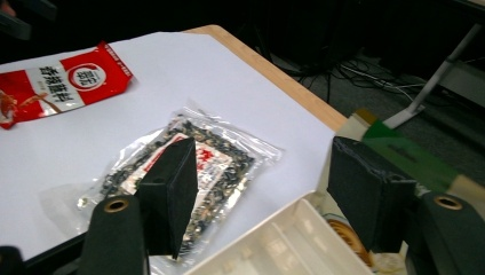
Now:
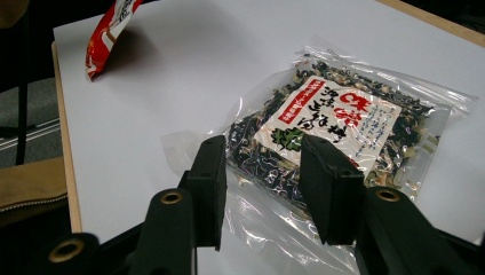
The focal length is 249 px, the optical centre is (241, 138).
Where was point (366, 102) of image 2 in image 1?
[210, 155]
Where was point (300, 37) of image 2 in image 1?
[182, 96]
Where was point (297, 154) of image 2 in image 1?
hidden
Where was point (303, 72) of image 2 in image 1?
[173, 130]
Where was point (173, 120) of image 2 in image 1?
[62, 171]
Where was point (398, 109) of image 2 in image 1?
[230, 160]
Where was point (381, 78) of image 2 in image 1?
[227, 136]
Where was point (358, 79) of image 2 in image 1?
[210, 136]
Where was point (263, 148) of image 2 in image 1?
[126, 194]
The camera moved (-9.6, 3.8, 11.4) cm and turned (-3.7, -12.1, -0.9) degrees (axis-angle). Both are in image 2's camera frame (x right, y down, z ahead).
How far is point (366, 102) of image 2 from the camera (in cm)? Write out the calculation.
In image 1: (210, 155)
Lens distortion: small
With the camera's turn undone = (210, 155) rotated by (3.7, 12.1, 0.9) degrees = (263, 139)
Shift in x = 263 - 366 = -103 px
Pixels from centre = 263 - 241 = 22 px
Depth = (focal length * move right - pixels from centre * move ahead) / shift = (249 * (-9.6) - 22 * 11.4) / (-103) = (-2390.4 - 250.8) / (-103) = -2641.2 / (-103) = 25.6 cm
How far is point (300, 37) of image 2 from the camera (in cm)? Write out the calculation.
In image 1: (182, 96)
Lens distortion: small
With the camera's turn undone = (182, 96) rotated by (3.7, 12.1, 0.9) degrees = (236, 80)
Shift in x = 236 - 300 = -64 px
Pixels from centre = 236 - 241 = -5 px
Depth = (focal length * move right - pixels from centre * move ahead) / shift = (249 * (-9.6) - (-5) * 11.4) / (-64) = (-2390.4 - (-57)) / (-64) = -2333.4 / (-64) = 36.5 cm
